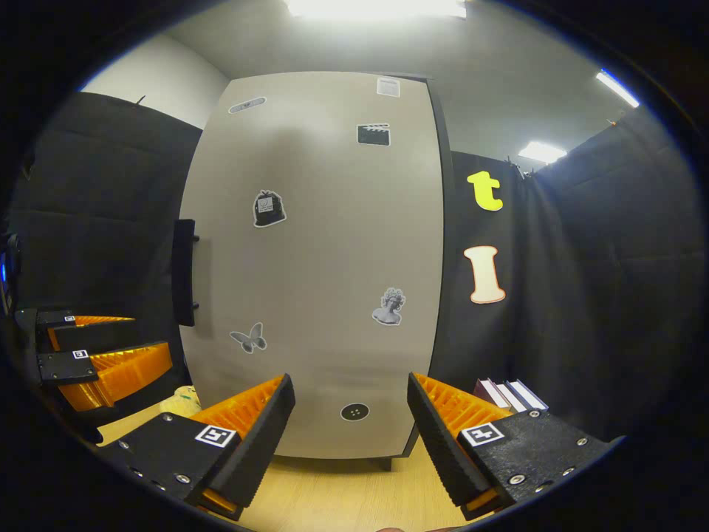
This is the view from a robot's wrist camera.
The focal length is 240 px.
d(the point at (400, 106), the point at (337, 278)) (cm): 31.4
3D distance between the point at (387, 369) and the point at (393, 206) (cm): 24.1
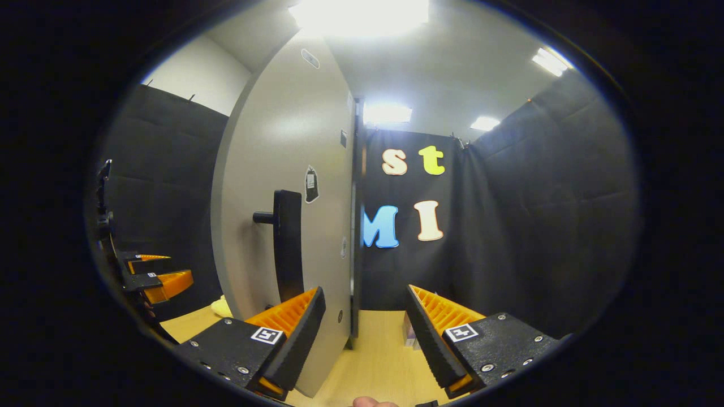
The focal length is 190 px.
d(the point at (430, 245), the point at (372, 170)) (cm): 68.7
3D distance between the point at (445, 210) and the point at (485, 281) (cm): 57.9
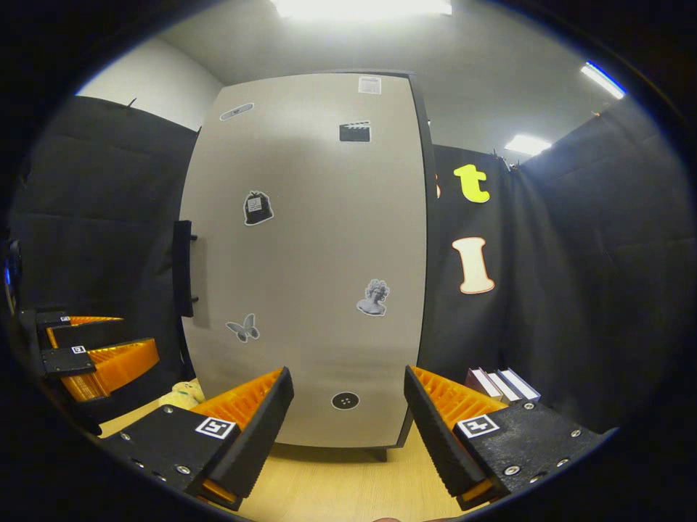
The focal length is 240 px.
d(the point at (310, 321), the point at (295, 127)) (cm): 30.9
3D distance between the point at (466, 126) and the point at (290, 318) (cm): 175.7
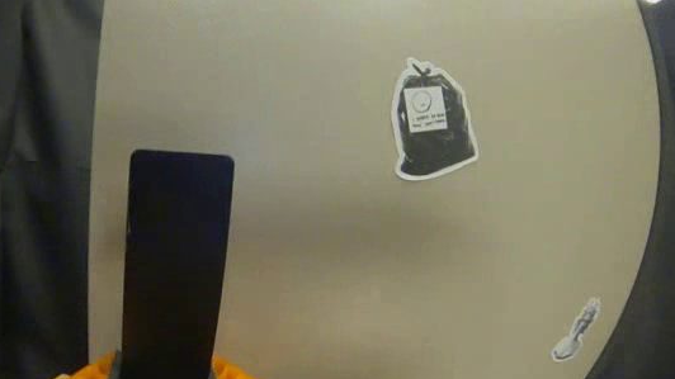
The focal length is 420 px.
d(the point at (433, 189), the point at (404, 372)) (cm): 11.5
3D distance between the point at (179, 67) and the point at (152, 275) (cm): 10.5
